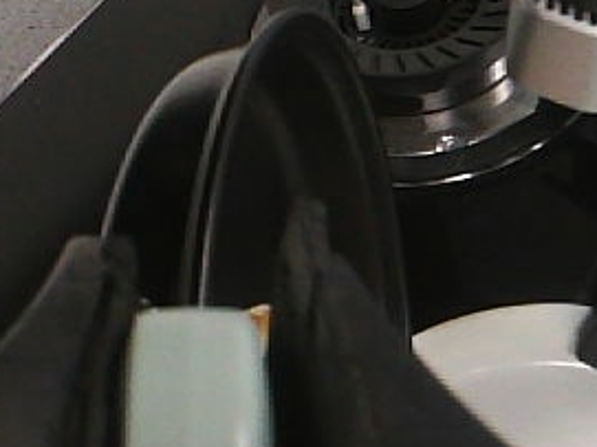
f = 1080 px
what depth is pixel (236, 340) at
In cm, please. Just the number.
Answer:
10.2
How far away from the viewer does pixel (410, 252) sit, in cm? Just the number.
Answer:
44.5
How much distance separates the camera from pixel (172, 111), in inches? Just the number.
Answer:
6.8
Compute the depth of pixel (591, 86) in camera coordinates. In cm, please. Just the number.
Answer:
22.8
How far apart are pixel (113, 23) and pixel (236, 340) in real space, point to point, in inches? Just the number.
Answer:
19.4
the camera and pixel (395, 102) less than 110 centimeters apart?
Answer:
Yes.
